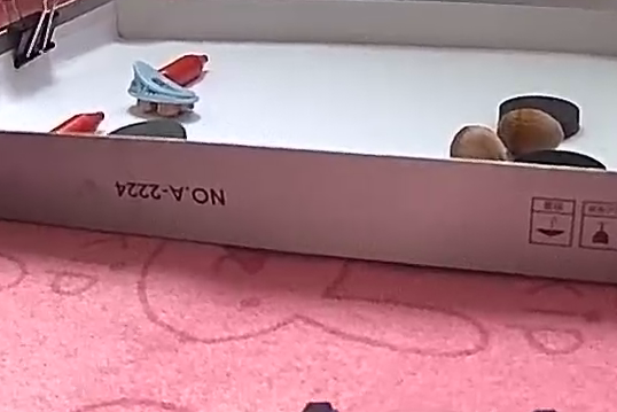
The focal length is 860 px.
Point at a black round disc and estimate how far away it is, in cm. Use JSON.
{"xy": [565, 113], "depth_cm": 34.7}
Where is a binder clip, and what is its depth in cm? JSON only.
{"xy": [30, 30], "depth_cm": 38.2}
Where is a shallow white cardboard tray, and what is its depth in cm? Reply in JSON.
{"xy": [336, 92], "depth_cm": 38.0}
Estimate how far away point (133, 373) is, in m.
0.20
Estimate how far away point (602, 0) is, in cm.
42.5
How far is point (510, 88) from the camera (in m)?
0.39
